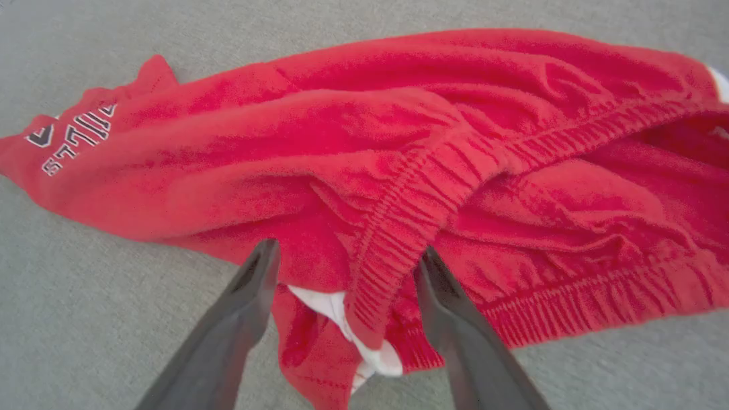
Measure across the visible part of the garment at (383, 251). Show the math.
Actual size ≈ 14.3 cm
Edges: (365, 41), (394, 376)
Size in the image = √((394 - 365)² + (376 - 41)²) = 336 px
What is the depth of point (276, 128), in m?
0.134
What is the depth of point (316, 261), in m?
0.127
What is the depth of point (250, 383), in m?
0.142
